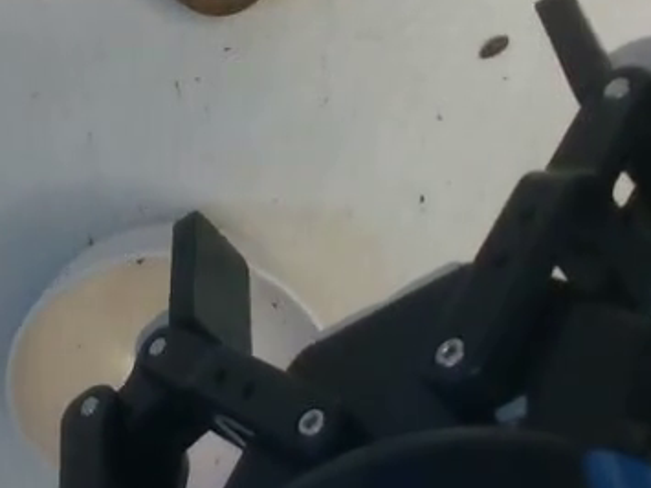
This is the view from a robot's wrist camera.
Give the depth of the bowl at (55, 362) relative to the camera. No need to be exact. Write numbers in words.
Forty-two centimetres.
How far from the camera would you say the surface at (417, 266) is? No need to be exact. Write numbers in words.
Forty-four centimetres.
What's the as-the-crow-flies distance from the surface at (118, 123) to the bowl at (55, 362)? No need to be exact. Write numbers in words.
Nine centimetres.
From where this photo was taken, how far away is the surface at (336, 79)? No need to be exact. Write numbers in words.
Forty centimetres.
